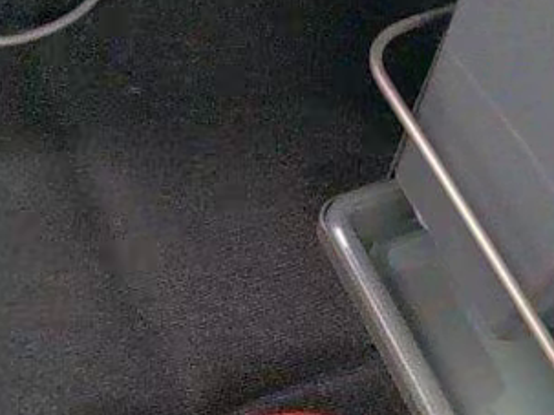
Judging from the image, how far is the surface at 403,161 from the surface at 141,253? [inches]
3.6
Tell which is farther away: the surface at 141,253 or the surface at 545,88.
surface at 141,253
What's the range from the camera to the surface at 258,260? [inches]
9.5
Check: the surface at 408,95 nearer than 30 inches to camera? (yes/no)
yes
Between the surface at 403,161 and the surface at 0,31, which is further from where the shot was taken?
surface at 0,31
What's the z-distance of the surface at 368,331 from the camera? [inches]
9.1
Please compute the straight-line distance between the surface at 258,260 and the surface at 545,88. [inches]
4.9
